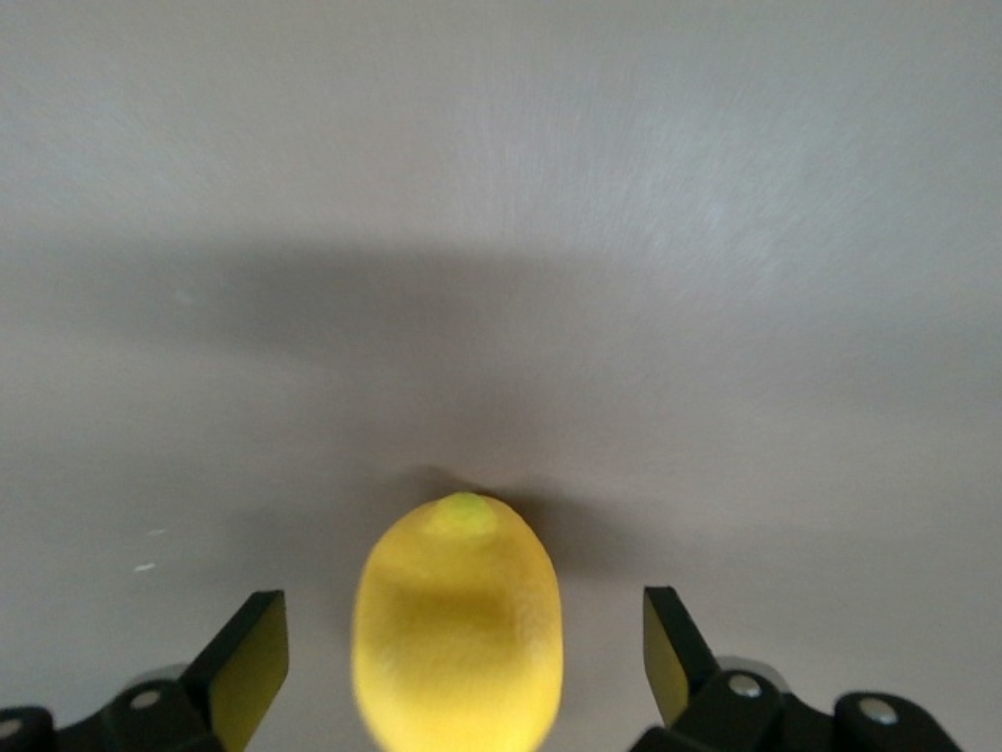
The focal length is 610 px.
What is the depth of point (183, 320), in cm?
19.5
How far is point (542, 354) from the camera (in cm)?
19.3
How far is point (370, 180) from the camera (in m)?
0.18
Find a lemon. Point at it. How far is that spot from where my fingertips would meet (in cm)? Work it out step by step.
Where the fingertips would meet: pixel (465, 599), depth ≈ 16.4 cm
Lemon: pixel (457, 641), depth ≈ 15.7 cm
Ahead = object depth - fingertip depth = 15.7 - 16.4 = -0.7 cm
Right of the fingertips ≈ -0.1 cm
Down from the fingertips ≈ 0.9 cm
Total distance = sqrt(ahead^2 + right^2 + down^2) = sqrt((-0.7)^2 + (-0.1)^2 + 0.9^2) = 1.1 cm
